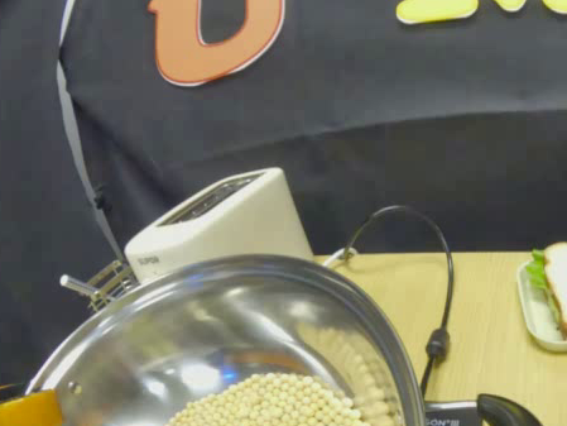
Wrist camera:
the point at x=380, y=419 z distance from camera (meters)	0.168
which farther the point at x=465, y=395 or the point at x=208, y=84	point at x=208, y=84
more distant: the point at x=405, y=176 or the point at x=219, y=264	point at x=405, y=176
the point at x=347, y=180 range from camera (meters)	0.643
